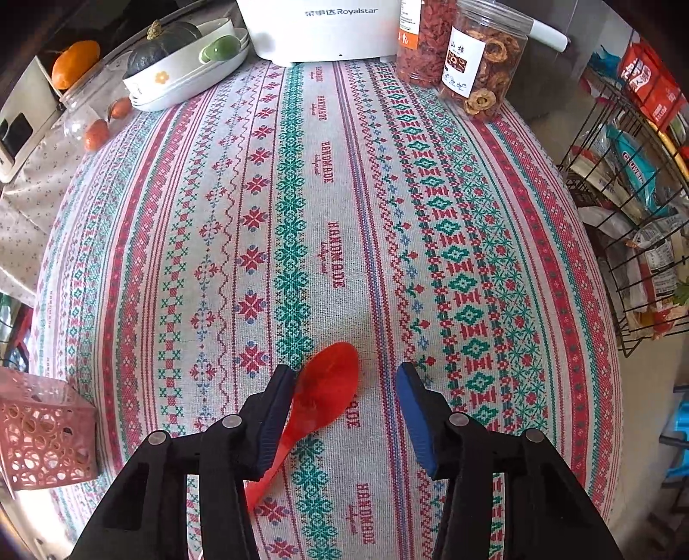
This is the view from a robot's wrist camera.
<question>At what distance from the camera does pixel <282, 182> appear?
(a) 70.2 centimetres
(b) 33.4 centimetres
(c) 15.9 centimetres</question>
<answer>c</answer>
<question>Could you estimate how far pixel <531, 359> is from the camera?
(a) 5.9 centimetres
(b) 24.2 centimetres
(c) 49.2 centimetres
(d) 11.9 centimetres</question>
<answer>d</answer>
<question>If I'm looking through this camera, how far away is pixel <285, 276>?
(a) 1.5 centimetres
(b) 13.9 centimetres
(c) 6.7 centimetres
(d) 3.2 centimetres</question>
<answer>b</answer>
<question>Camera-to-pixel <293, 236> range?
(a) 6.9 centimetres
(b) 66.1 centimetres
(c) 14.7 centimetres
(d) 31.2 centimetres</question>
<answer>c</answer>
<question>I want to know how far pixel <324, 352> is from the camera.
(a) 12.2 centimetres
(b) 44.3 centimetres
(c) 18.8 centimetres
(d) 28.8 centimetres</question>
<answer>a</answer>
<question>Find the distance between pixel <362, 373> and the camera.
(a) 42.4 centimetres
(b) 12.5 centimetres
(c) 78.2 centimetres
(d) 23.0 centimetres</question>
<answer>b</answer>
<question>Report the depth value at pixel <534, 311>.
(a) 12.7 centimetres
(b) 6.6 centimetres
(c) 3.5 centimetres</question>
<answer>a</answer>
